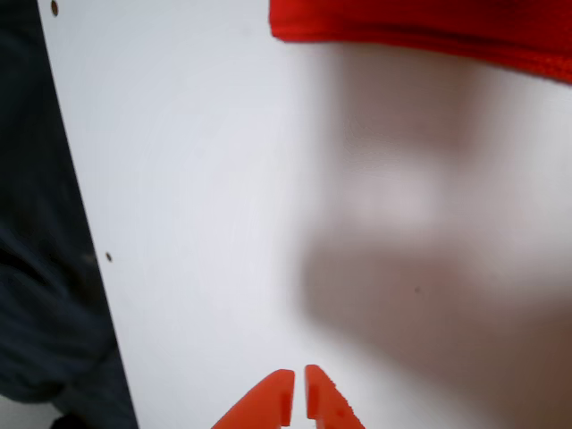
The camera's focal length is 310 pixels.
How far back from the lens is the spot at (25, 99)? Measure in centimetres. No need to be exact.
approximately 25 centimetres

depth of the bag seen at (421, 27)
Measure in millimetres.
approximately 78 millimetres

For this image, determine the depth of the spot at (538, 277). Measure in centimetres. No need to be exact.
approximately 8 centimetres

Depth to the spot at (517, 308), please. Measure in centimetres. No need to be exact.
approximately 9 centimetres

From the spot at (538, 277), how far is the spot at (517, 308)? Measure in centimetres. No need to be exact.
approximately 1 centimetre

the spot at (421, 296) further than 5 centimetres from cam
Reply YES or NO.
YES

